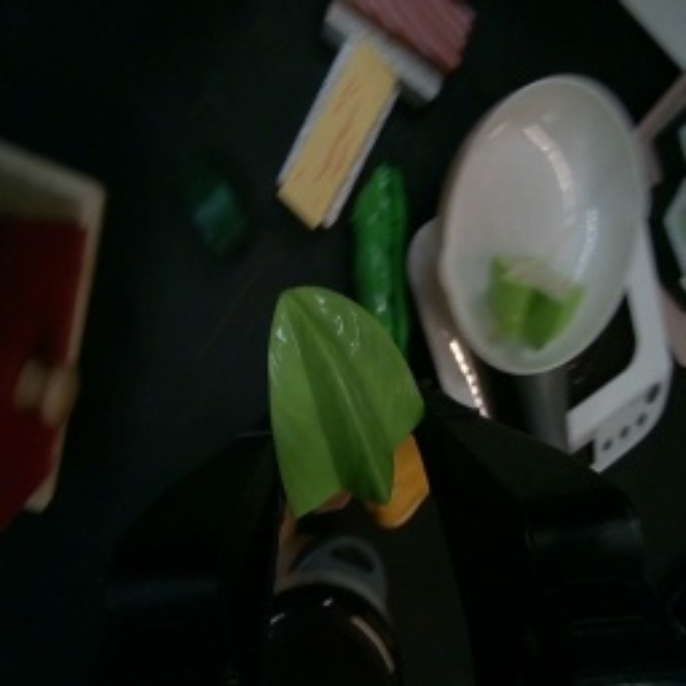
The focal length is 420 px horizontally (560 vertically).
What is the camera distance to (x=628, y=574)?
0.236 feet

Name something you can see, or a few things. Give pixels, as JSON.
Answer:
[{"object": "starfruit", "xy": [344, 397]}]

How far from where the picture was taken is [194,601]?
0.226 ft

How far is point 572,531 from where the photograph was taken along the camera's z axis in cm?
7.2

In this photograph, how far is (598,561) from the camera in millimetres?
72

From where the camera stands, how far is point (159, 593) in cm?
6.9

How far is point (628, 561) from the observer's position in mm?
72
